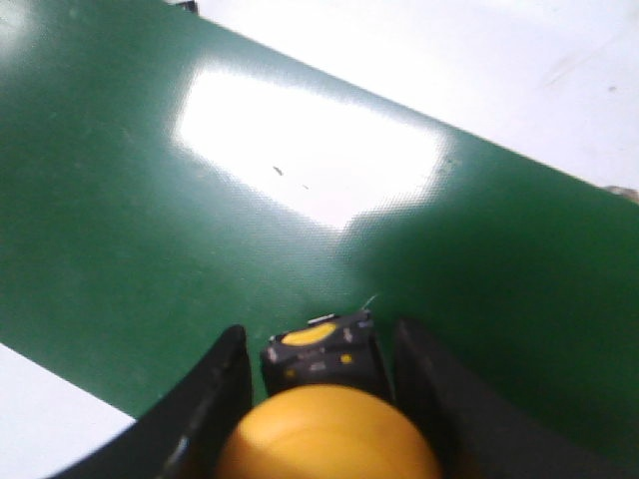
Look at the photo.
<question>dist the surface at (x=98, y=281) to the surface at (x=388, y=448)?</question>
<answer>14.8cm</answer>
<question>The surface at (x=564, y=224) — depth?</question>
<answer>16.4cm</answer>
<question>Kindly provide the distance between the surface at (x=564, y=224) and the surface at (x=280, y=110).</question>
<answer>10.5cm</answer>
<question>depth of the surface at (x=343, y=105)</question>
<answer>17.5cm</answer>
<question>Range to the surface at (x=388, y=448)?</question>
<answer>7.9cm</answer>
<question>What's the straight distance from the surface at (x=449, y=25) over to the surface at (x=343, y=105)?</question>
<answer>9.7cm</answer>
